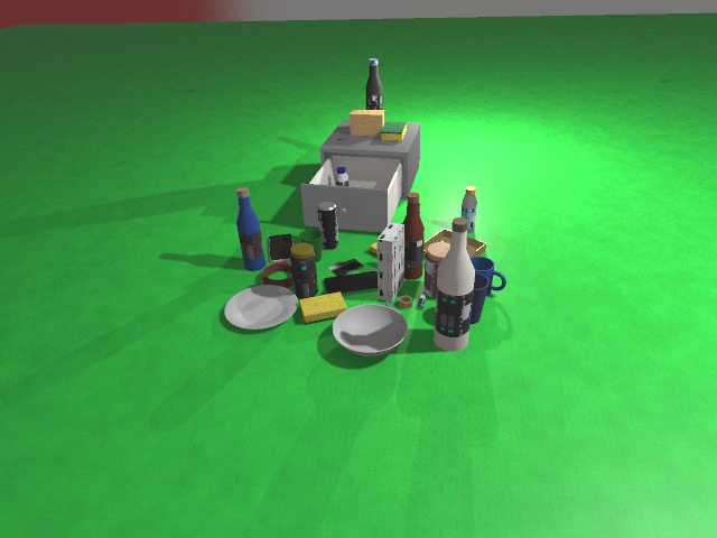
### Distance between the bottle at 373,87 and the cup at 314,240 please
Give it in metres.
~0.71 meters

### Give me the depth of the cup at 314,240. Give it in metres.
~1.42 meters

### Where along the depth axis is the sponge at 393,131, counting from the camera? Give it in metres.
~1.77 meters

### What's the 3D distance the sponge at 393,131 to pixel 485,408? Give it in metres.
~1.06 meters

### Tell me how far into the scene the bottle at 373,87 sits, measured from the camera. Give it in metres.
~1.83 meters

